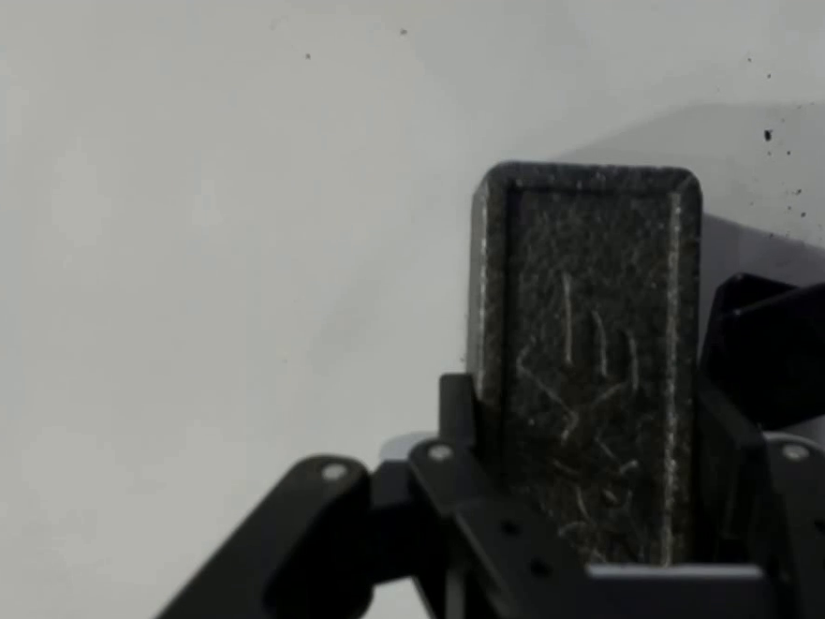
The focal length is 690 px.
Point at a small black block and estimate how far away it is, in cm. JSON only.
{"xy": [788, 356], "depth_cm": 17.2}
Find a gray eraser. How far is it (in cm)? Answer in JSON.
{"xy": [591, 272], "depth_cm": 15.1}
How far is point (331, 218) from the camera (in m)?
0.179
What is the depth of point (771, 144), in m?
0.194
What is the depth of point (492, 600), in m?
0.087
